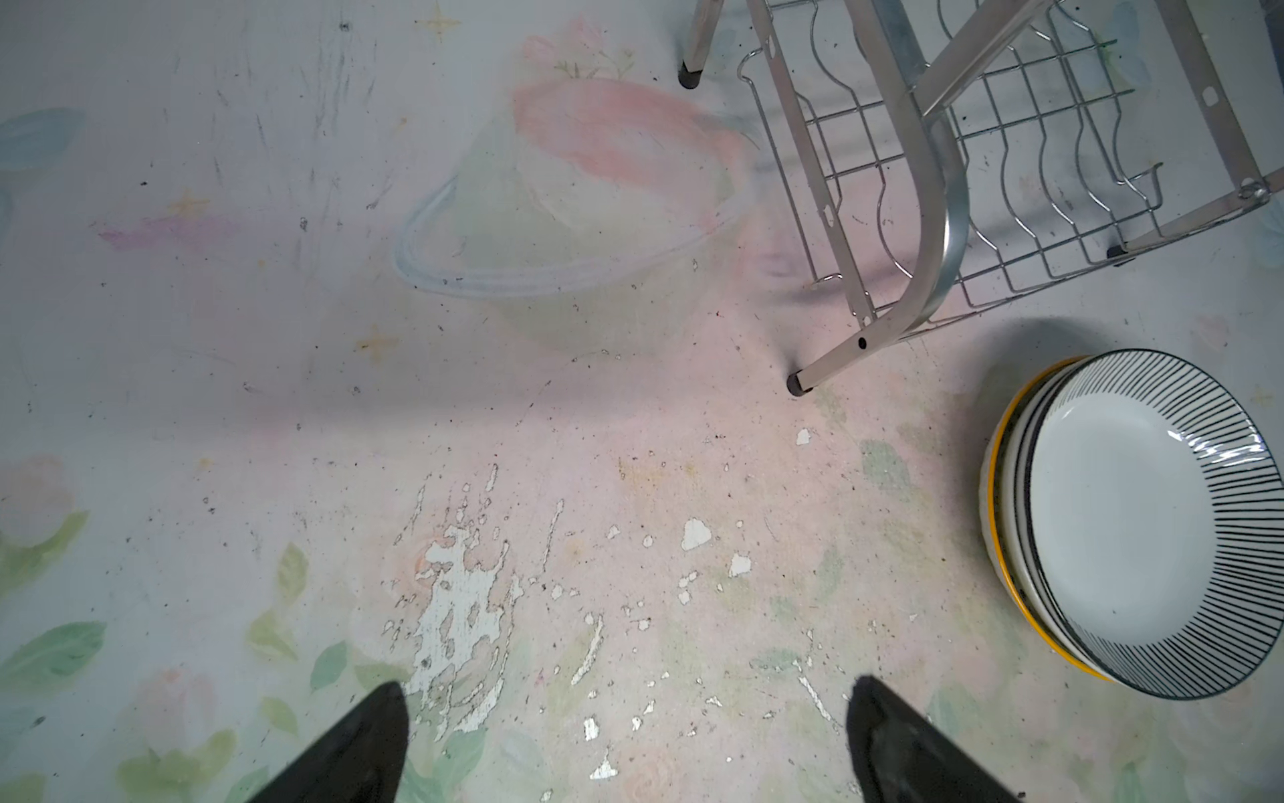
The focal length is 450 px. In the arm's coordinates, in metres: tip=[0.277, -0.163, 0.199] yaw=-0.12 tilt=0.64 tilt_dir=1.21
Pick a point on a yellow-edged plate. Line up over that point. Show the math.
Yellow-edged plate: pixel (997, 445)
Spot straight below the gripper: (574, 564)
Gap right in the picture ≈ 0.272 m
Gap up in the picture ≈ 0.069 m
Picture right, in the arm's axes = (cos(yaw), sin(yaw)) = (cos(-0.12), sin(-0.12)) = (0.993, -0.120)
Picture up, in the arm's axes = (-sin(yaw), cos(yaw)) = (0.120, 0.993)
Move = gap right × picture right + gap up × picture up = 0.272 × (0.993, -0.120) + 0.069 × (0.120, 0.993) = (0.278, 0.036) m
Goal = tip + move = (0.277, -0.163) + (0.278, 0.036) = (0.555, -0.127) m
Distance to move = √(0.278² + 0.036²) = 0.280 m
Already lined up (within 0.02 m)? 0.280 ≥ 0.02, so no
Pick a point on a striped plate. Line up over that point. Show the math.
Striped plate: pixel (1140, 521)
Spot straight below the gripper: (574, 564)
Gap right in the picture ≈ 0.409 m
Gap up in the picture ≈ 0.023 m
Picture right, in the arm's axes = (cos(yaw), sin(yaw)) = (cos(-0.12), sin(-0.12)) = (0.993, -0.120)
Picture up, in the arm's axes = (-sin(yaw), cos(yaw)) = (0.120, 0.993)
Move = gap right × picture right + gap up × picture up = 0.409 × (0.993, -0.120) + 0.023 × (0.120, 0.993) = (0.409, -0.026) m
Goal = tip + move = (0.277, -0.163) + (0.409, -0.026) = (0.686, -0.189) m
Distance to move = √(0.409² + (-0.026)²) = 0.410 m
Already lined up (within 0.02 m)? 0.410 ≥ 0.02, so no
